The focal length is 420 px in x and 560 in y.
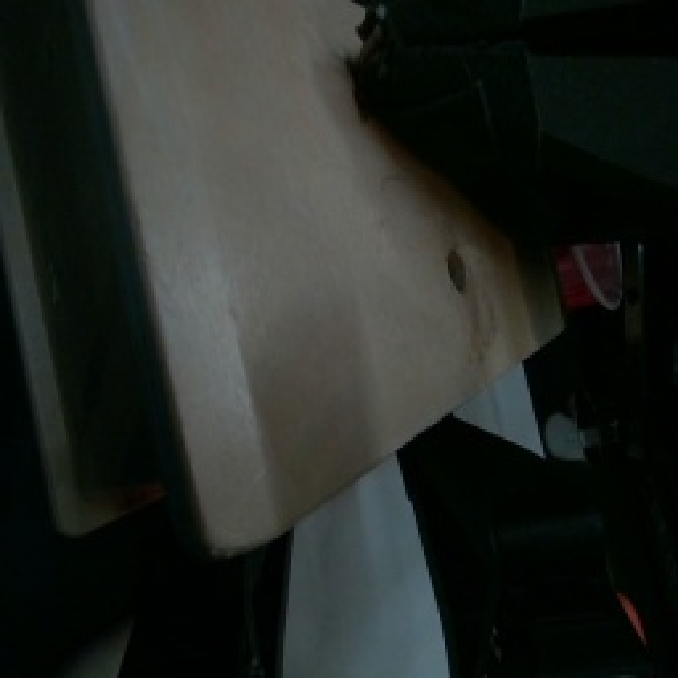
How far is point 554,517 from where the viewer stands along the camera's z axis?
73 millimetres

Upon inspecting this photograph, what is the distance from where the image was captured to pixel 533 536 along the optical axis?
0.235 ft
